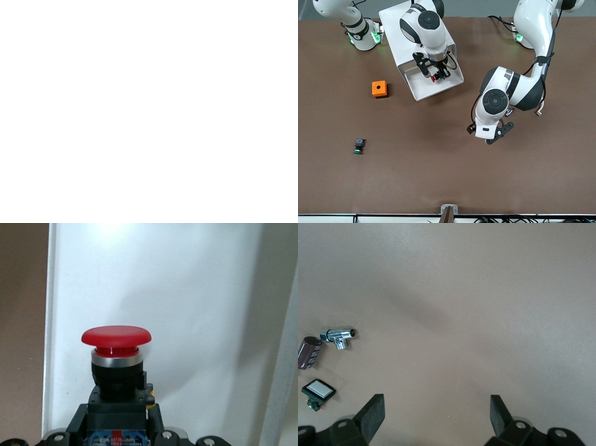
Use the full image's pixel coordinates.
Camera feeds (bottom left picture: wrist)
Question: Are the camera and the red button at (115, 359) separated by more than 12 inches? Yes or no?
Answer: No

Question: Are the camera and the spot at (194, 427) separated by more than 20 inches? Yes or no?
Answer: No

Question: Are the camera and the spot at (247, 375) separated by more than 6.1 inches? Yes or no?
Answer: Yes

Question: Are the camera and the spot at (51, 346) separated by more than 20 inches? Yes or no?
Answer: No

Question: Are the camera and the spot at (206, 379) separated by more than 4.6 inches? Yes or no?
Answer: Yes

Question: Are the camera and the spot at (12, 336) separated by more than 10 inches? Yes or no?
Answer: Yes

